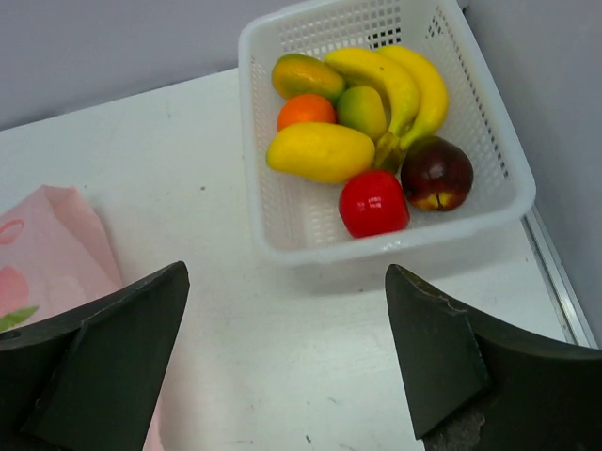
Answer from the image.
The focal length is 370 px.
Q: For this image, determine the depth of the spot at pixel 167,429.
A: 0.413 meters.
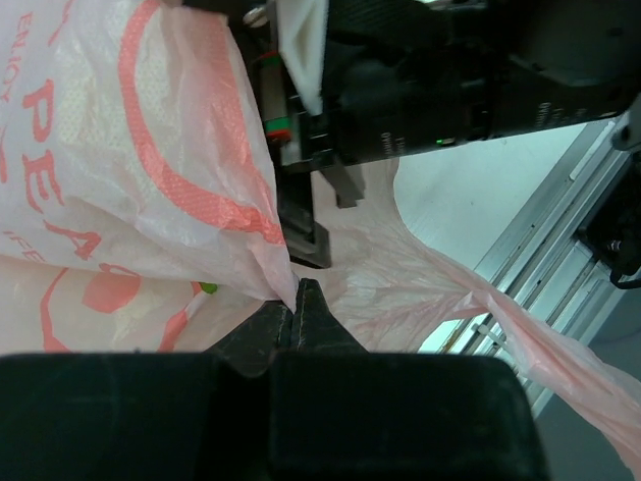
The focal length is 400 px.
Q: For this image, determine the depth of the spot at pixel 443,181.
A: 0.361 meters.
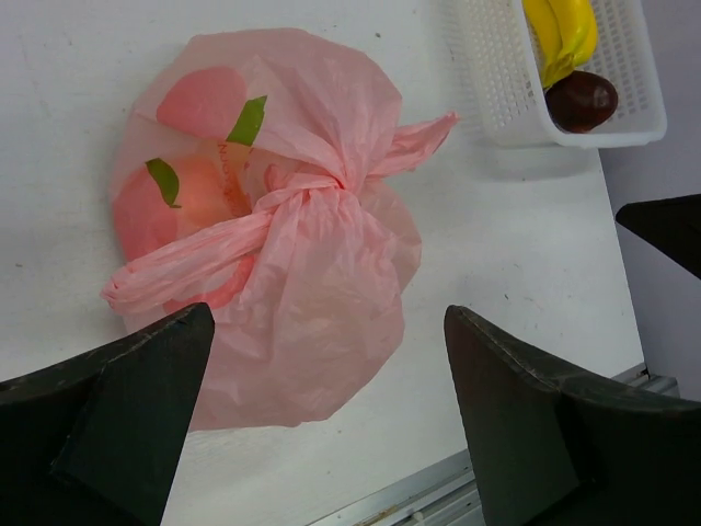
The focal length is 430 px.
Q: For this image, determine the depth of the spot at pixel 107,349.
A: 0.104 meters.
